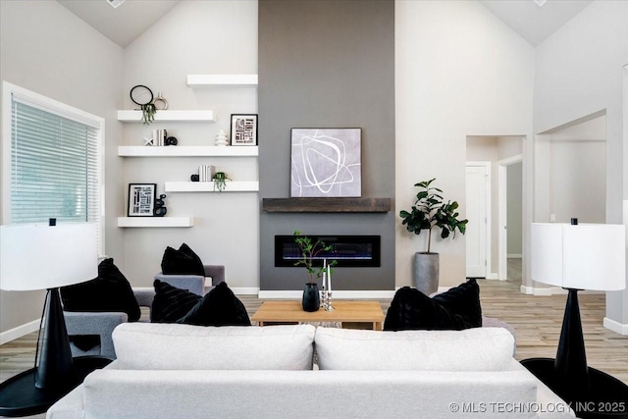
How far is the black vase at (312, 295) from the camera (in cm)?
315.6
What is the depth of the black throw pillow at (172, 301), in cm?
175.3
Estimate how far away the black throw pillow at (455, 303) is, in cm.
173.8
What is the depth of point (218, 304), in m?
1.565
